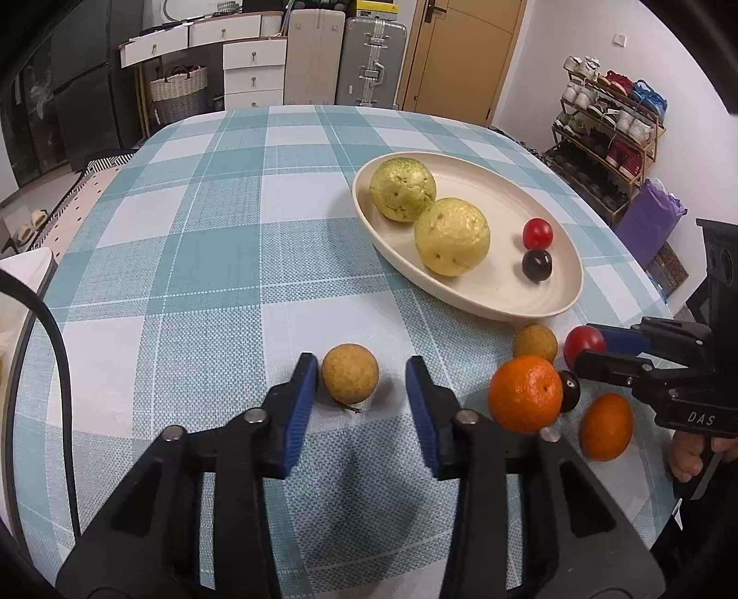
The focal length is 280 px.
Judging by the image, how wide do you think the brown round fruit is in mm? 27 mm
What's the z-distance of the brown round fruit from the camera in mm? 123 mm
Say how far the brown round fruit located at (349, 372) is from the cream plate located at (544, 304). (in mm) 170 mm
